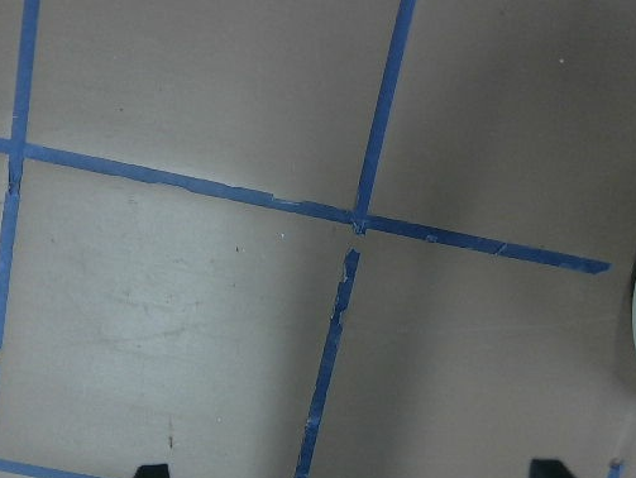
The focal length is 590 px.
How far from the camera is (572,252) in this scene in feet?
1.38

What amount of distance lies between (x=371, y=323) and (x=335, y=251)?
0.06 meters

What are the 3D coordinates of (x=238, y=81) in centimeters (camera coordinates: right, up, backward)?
(-5.3, 10.4, -39.3)

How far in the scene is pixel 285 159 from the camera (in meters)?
0.40

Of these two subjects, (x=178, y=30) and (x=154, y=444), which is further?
(x=154, y=444)

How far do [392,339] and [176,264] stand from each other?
164 millimetres

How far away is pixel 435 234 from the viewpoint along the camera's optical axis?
41.5 cm

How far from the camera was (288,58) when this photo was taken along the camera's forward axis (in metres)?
0.39

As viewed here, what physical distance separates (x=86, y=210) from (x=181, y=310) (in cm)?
9.5

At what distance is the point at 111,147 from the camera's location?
1.297ft

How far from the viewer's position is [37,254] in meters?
0.40

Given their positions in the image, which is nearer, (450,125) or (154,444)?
(450,125)

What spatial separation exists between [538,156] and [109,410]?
356mm

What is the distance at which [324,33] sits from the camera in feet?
1.28

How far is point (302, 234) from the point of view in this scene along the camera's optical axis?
16.17 inches

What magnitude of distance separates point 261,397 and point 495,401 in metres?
0.17

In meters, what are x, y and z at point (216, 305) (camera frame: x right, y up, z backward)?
(-0.072, -0.048, -0.416)

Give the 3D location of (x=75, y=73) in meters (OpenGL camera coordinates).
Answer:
(-0.160, 0.109, -0.387)

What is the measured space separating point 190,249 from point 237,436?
0.480 ft

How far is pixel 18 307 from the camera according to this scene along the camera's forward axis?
41.0cm

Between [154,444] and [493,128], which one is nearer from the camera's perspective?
[493,128]
